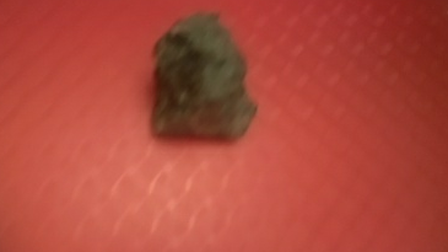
[request] What does the rock measure across? Tell me briefly.
[reply] In reality, the rock is 2.6 cm wide.
